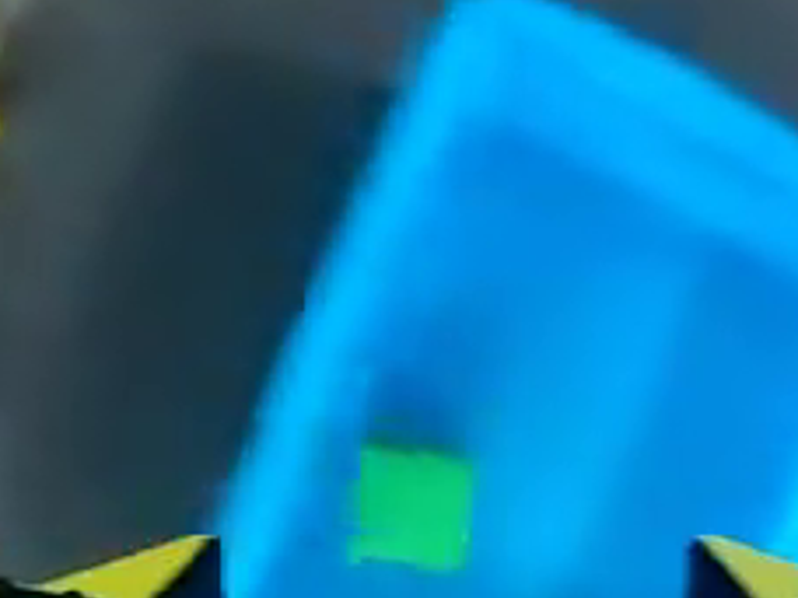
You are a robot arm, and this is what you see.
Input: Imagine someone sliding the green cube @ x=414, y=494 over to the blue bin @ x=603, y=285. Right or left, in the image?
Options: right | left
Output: right
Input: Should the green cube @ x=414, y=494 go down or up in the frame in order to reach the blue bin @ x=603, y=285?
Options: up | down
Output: up
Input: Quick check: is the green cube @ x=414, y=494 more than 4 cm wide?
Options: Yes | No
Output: No
